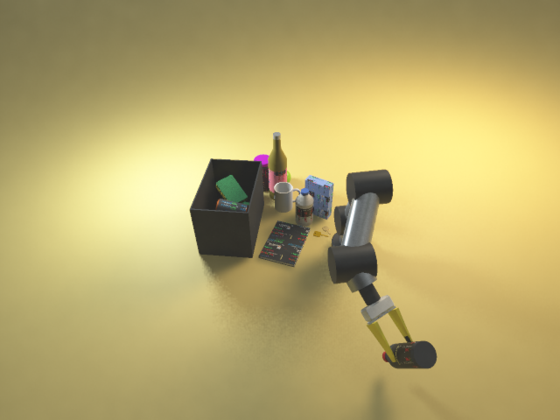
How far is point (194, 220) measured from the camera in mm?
1425

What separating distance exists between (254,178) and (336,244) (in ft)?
1.372

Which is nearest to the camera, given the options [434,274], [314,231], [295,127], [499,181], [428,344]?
[428,344]

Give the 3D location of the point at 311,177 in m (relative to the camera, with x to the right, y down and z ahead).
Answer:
(0.123, -0.127, 1.609)

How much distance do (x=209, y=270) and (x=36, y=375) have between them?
59.0cm

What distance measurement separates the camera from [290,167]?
6.348 feet

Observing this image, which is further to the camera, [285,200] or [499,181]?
[499,181]

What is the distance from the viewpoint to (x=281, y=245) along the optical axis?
1.546 meters

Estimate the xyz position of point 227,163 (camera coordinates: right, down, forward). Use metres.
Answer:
(-0.202, -0.181, 1.614)

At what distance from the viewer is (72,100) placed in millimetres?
2492

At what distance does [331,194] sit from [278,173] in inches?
8.98

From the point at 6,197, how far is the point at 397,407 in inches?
69.06

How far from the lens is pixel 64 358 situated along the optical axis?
1.235 metres

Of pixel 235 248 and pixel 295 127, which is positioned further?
pixel 295 127

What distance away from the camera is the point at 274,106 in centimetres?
238.6

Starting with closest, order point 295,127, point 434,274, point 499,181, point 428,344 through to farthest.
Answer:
point 428,344, point 434,274, point 499,181, point 295,127

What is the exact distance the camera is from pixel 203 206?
154.1cm

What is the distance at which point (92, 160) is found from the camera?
2009mm

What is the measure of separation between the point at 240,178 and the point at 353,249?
27.21 inches

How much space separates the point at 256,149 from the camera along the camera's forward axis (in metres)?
2.056

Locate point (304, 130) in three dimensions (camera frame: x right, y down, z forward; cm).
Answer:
(13.0, -41.3, 217.8)

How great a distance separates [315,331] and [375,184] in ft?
1.596
